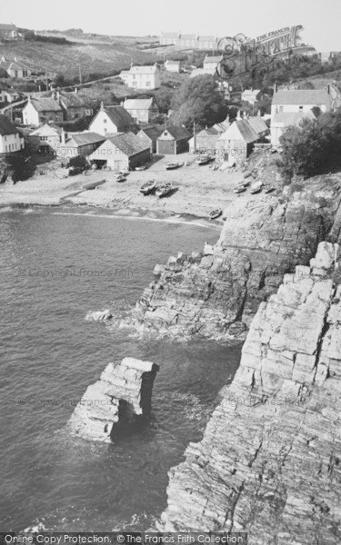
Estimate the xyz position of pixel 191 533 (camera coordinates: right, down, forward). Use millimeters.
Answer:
(882, 11025, 22688)

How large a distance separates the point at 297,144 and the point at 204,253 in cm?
3111

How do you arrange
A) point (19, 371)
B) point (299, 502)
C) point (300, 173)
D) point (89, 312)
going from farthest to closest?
point (300, 173) → point (89, 312) → point (19, 371) → point (299, 502)

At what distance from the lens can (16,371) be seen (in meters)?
38.6

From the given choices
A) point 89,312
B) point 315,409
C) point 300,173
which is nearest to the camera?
point 315,409

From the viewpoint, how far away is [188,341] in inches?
1667

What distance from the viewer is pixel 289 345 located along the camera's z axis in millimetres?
30375

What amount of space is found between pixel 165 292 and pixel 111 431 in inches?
723

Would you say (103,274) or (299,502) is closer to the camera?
(299,502)

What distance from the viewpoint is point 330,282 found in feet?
108

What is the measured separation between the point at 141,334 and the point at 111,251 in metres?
21.4

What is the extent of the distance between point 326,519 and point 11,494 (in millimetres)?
15378

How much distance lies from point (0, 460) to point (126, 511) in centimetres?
820

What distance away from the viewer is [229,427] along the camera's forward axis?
28.4 m

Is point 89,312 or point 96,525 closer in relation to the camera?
point 96,525

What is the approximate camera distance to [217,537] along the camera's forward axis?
22.5 metres

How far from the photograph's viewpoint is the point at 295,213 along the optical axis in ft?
153

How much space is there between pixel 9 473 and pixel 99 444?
4966 millimetres

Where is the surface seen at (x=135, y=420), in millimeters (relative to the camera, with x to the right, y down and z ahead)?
(-2101, 8755, 31875)

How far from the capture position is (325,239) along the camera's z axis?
4659cm

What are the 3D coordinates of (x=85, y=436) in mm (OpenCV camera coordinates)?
(-4896, 9401, 30812)

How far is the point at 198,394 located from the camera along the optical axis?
35.6 m
